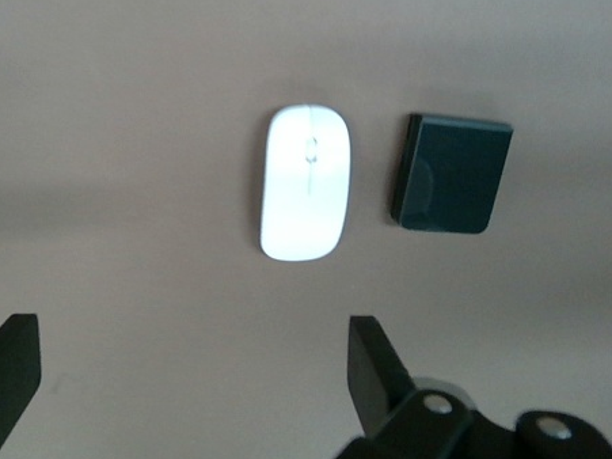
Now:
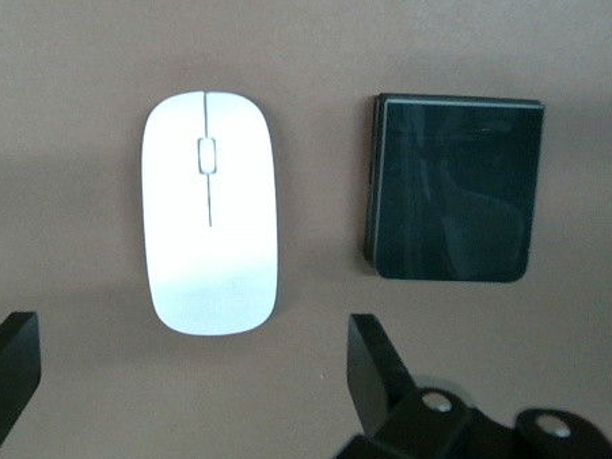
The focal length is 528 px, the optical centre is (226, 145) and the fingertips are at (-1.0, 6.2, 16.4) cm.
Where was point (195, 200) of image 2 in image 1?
[301, 179]
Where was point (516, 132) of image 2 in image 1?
[494, 146]
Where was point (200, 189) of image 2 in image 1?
[305, 172]
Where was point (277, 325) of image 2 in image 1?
[330, 255]
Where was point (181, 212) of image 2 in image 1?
[291, 185]
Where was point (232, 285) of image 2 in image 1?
[315, 231]
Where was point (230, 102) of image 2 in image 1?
[326, 115]
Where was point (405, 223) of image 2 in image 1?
[420, 198]
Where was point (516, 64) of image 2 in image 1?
[498, 99]
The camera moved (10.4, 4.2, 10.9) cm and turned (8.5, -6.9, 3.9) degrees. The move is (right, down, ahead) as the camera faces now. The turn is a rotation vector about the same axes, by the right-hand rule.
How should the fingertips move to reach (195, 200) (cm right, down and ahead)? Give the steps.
Same point in image 1: (301, 179)
Lens distortion: small
Corrected for the turn = (301, 179) rotated by (-8.5, 6.9, -3.9) degrees = (375, 253)
Parallax in x = 375 - 195 = 180 px
Pixels from centre = 375 - 226 = 149 px
Depth = (focal length * move right - pixels from centre * move ahead) / parallax = (528 * 10.4 - 149 * 10.9) / 180 = (5491.2 - 1624.1) / 180 = 3867.1 / 180 = 21.5 cm
Right of the camera = (x - centre x) * depth / focal length = (195 - 226) * 21.5 / 528 = -1.3 cm
Down from the camera = (y - centre y) * depth / focal length = (200 - 145) * 21.5 / 528 = 2.2 cm
Offset = (right, down, depth) - fingertips = (-1.3, 2.2, 21.5) - (-1.0, 6.2, 16.4) = (-0.3, -4.0, 5.1) cm
If I closed now, would that point be between the fingertips? no
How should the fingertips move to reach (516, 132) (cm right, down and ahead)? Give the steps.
Same point in image 1: (494, 146)
Lens distortion: small
Corrected for the turn = (494, 146) rotated by (-8.5, 6.9, -3.9) degrees = (585, 206)
Parallax in y = 206 - 132 = 74 px
Pixels from centre = 206 - 145 = 61 px
Depth = (focal length * move down - pixels from centre * move ahead) / parallax = (528 * 4.2 - 61 * 10.9) / 74 = (2217.6 - 664.9) / 74 = 1552.7 / 74 = 21.0 cm
Right of the camera = (x - centre x) * depth / focal length = (516 - 226) * 21.0 / 528 = 11.5 cm
Down from the camera = (y - centre y) * depth / focal length = (132 - 145) * 21.0 / 528 = -0.5 cm
Offset = (right, down, depth) - fingertips = (11.5, -0.5, 21.0) - (-1.0, 6.2, 16.4) = (12.5, -6.7, 4.6) cm
If I closed now, would that point be between the fingertips? no
